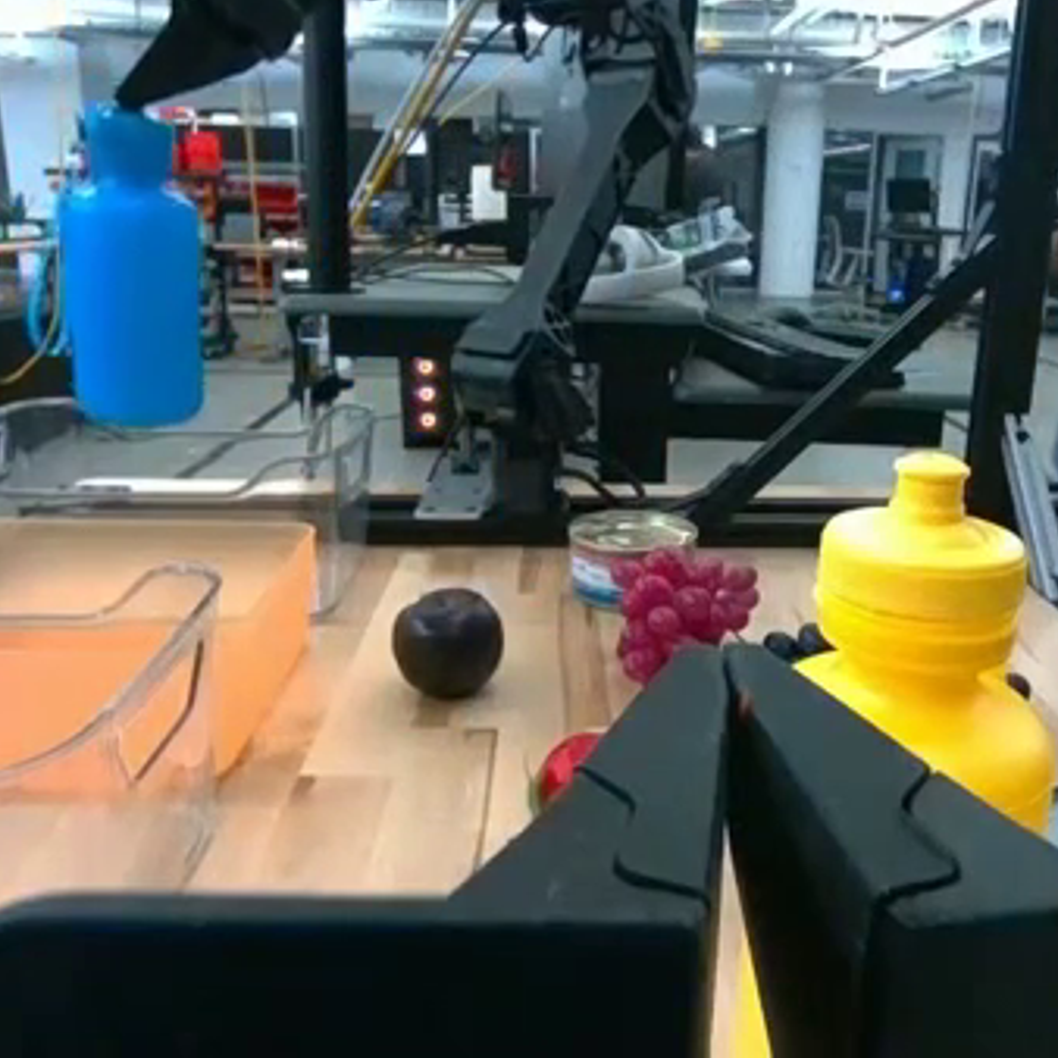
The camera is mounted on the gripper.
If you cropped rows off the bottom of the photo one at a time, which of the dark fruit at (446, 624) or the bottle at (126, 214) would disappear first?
The dark fruit
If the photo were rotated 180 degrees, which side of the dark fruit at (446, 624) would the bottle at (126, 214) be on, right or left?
Right
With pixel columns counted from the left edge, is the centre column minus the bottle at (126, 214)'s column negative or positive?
Positive
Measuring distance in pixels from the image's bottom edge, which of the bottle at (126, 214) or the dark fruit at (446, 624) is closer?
The dark fruit
